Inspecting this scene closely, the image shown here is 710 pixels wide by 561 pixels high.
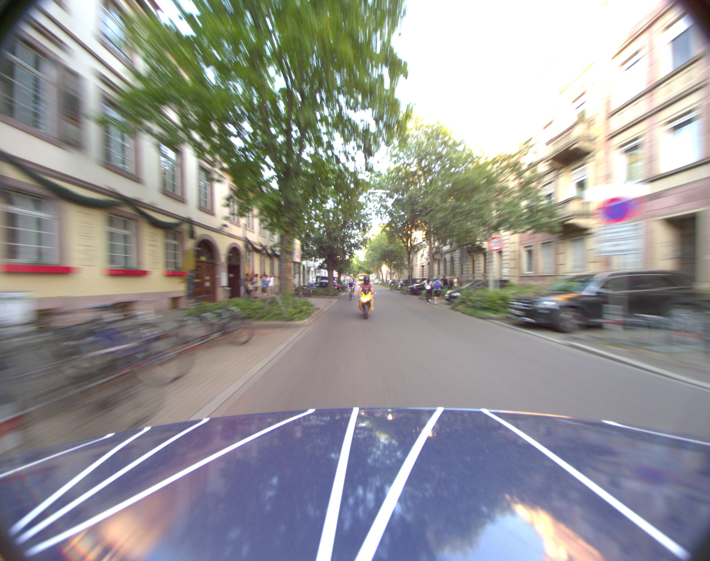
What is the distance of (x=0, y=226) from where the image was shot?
587cm

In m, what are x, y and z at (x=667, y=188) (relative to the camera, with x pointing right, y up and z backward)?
(11.39, 3.47, -9.12)

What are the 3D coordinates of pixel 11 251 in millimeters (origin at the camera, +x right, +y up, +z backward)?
(-8585, 804, -6211)

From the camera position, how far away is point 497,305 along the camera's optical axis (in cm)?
945

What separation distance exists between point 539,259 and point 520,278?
2.22 m

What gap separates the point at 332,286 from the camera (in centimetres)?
2195

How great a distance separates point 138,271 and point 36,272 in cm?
315

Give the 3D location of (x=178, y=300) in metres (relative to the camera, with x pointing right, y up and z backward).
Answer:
(-8.42, -0.82, -11.80)

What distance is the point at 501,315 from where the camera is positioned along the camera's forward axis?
372 inches

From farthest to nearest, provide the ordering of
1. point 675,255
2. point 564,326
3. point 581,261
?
1. point 581,261
2. point 675,255
3. point 564,326

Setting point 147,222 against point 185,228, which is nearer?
point 147,222

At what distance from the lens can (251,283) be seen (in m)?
16.3

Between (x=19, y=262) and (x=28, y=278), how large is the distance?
886mm

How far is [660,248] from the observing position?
31.0ft

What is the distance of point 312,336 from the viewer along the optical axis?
760 cm

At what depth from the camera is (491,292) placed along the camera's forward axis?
36.2ft

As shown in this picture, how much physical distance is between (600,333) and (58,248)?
15.6 m

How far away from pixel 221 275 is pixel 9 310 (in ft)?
31.1

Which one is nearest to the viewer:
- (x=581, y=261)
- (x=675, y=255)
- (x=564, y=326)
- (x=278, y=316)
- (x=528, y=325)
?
(x=564, y=326)

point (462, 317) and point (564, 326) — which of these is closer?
point (564, 326)

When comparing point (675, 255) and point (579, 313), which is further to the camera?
point (675, 255)

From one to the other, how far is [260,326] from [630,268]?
592 inches

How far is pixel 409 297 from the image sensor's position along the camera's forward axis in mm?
22733
